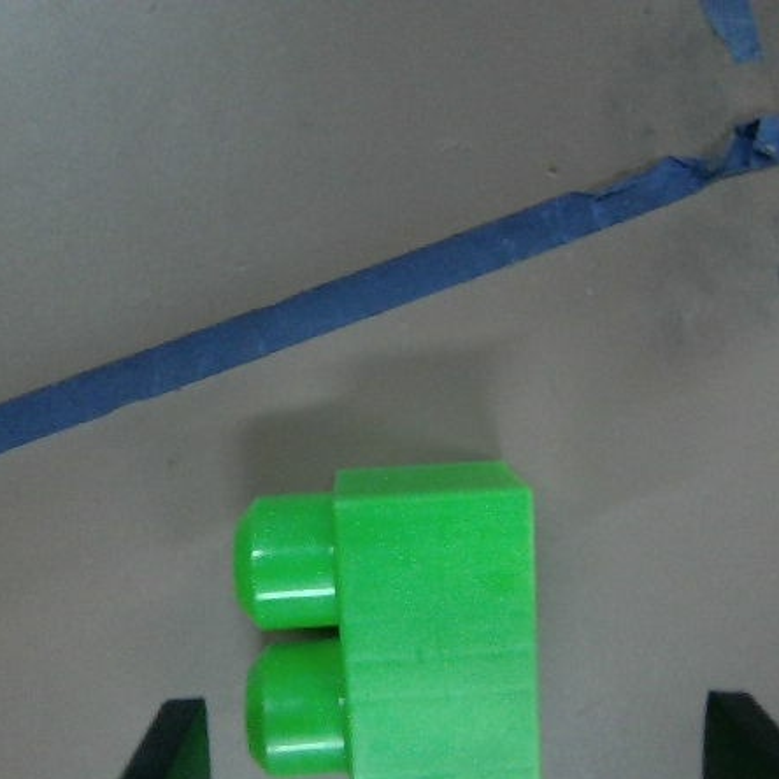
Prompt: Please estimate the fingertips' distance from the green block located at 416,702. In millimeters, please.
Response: 9 millimeters

